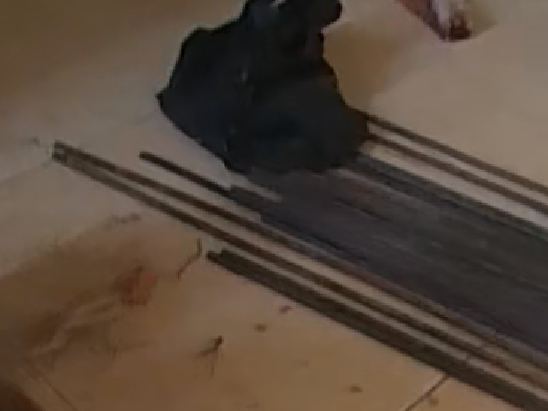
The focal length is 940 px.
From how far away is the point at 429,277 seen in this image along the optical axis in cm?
90.7

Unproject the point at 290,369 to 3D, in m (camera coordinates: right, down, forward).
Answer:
(0.015, 0.143, 0.821)

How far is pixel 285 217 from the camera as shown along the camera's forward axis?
0.976 metres

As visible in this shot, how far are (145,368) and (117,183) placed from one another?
0.270 m

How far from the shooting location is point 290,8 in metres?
1.095

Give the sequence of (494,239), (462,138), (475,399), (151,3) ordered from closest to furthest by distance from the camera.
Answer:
(475,399) < (494,239) < (462,138) < (151,3)

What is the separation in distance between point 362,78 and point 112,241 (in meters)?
0.452

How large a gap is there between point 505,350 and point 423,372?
0.264ft

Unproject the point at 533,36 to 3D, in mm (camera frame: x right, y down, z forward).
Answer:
(384, -250, 1363)

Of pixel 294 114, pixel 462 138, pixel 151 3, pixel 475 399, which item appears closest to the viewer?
pixel 475 399

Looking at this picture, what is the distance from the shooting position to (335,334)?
33.79 inches

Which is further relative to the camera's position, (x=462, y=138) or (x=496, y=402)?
(x=462, y=138)

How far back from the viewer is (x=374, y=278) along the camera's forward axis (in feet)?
2.971

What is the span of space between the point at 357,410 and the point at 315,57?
18.09 inches

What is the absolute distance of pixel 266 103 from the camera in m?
1.056

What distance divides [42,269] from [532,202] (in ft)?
1.688

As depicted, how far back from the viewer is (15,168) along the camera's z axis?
3.433ft

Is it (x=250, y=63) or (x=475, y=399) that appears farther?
(x=250, y=63)

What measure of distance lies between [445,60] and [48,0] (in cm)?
70.7

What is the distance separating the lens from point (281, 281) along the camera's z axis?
906mm

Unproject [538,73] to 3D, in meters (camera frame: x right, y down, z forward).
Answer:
(0.375, -0.186, 1.309)

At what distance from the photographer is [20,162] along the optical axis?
1.061 meters

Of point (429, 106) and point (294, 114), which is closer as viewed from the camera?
point (294, 114)
